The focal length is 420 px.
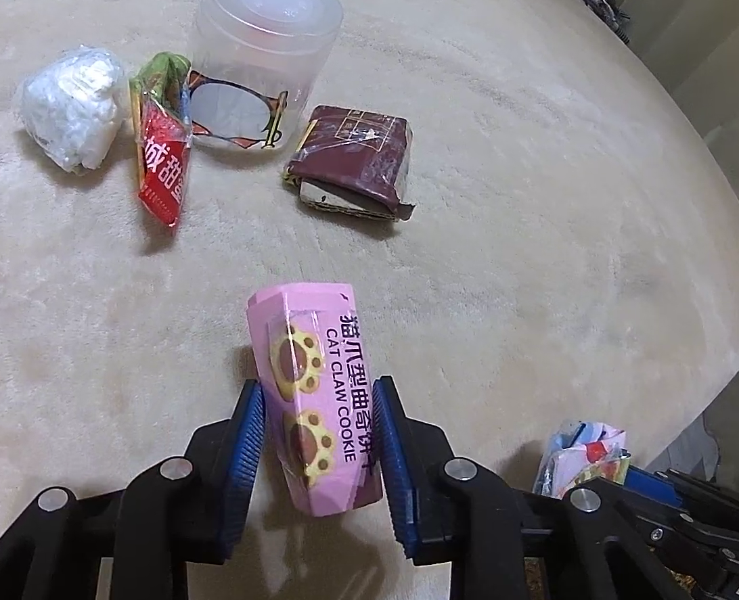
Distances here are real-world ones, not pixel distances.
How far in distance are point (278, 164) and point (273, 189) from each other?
0.67 inches

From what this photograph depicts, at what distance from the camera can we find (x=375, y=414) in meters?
0.110

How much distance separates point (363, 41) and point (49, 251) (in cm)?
23.7

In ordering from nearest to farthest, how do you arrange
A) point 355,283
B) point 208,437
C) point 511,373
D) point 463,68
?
point 208,437
point 355,283
point 511,373
point 463,68

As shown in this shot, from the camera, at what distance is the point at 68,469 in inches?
4.11

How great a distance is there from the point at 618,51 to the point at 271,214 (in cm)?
93.9

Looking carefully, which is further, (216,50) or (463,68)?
(463,68)

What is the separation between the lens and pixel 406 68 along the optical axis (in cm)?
25.6

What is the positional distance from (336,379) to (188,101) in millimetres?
125

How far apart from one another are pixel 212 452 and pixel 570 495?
0.077 metres

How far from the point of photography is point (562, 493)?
0.140 m

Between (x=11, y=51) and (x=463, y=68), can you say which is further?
(x=463, y=68)

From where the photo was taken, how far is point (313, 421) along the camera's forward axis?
10.1 cm

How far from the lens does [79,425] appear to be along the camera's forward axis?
0.365ft

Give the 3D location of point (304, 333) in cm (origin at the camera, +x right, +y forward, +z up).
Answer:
(-1.7, 10.8, -0.9)

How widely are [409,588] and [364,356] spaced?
0.113 m

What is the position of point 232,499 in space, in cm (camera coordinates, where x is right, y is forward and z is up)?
(-2.7, 7.4, -4.1)

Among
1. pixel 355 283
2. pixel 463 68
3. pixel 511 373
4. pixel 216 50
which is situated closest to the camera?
pixel 216 50

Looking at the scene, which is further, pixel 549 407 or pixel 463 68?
pixel 463 68

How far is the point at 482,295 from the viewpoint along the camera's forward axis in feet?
0.682

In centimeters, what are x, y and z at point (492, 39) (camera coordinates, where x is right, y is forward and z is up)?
(12.8, 34.1, 25.2)

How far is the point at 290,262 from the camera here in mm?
170

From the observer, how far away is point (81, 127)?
120 millimetres
